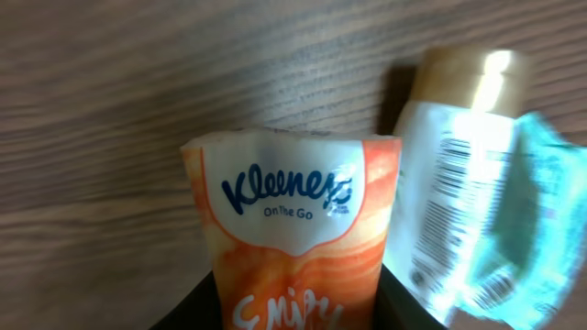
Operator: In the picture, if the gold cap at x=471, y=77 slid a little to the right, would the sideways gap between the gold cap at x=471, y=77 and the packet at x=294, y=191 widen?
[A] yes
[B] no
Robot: [A] yes
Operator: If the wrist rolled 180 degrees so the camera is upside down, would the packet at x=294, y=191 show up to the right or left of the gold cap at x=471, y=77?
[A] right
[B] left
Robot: [A] right
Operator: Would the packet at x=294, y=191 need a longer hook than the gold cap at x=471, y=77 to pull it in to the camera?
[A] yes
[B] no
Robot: [B] no
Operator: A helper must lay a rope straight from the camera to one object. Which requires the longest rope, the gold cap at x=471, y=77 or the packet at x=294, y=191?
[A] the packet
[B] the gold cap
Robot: [B] the gold cap
